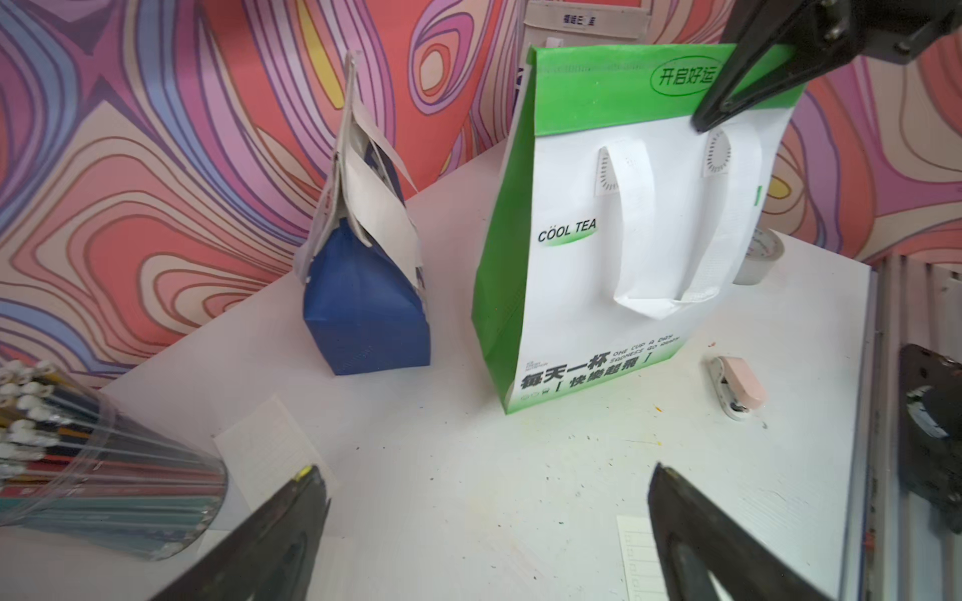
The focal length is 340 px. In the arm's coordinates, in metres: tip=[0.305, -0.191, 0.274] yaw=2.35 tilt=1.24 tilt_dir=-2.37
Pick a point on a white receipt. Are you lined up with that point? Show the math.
White receipt: pixel (265, 449)
Where the gripper would land if lowered vertically: (485, 592)
Gap right in the picture ≈ -0.235 m
Gap up in the picture ≈ 0.112 m
Picture right, in the arm's axes = (cos(yaw), sin(yaw)) = (cos(2.35), sin(2.35)) = (-0.703, 0.711)
Picture up, in the arm's axes = (-sin(yaw), cos(yaw)) = (-0.711, -0.703)
Move = gap right × picture right + gap up × picture up = -0.235 × (-0.703, 0.711) + 0.112 × (-0.711, -0.703) = (0.086, -0.246) m
New position = tip + move = (0.305, -0.191) + (0.086, -0.246) = (0.391, -0.437) m
Distance to move = √(0.086² + (-0.246)²) = 0.261 m
Lined up (within 0.02 m)? 0.261 ≥ 0.02, so no
